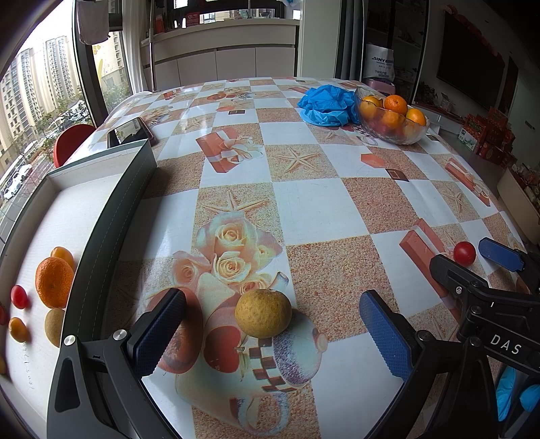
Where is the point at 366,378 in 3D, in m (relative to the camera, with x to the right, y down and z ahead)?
(0.051, 0.079, 0.083)

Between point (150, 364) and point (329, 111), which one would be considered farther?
point (329, 111)

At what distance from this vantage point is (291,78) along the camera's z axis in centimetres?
47.6

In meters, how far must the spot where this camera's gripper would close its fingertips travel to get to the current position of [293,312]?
0.03

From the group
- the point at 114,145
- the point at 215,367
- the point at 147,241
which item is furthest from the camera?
the point at 114,145

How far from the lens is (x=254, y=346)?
9.7 centimetres

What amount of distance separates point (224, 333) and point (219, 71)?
5.386 ft

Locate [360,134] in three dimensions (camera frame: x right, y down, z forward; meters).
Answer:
(0.123, -0.135, 0.251)

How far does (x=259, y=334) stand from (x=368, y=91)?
36.8cm

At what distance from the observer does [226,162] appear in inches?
7.67

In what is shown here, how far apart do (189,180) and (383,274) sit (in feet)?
0.58

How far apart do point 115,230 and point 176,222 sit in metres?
0.05

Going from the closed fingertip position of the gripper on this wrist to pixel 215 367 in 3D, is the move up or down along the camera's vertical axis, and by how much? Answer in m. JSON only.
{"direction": "down", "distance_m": 0.036}

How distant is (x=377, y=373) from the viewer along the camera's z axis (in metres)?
0.08

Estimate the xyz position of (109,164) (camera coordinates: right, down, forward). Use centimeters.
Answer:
(-18.8, -7.7, 17.7)

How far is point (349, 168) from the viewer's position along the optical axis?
0.637 feet

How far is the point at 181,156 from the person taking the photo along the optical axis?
0.679ft

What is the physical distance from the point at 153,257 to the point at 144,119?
35.0 cm

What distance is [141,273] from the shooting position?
12.0 cm

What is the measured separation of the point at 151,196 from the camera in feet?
0.55

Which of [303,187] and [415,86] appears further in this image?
[415,86]

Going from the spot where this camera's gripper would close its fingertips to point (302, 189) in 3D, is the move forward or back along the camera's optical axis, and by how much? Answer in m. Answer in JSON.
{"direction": "forward", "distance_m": 0.040}

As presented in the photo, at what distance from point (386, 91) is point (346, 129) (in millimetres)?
1609

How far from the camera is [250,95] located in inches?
13.92

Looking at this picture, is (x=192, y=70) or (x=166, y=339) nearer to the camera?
(x=166, y=339)

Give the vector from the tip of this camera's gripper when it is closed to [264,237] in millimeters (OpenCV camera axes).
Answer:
(-5, -30, 10)

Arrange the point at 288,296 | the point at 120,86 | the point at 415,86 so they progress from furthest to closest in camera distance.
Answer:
the point at 415,86, the point at 120,86, the point at 288,296
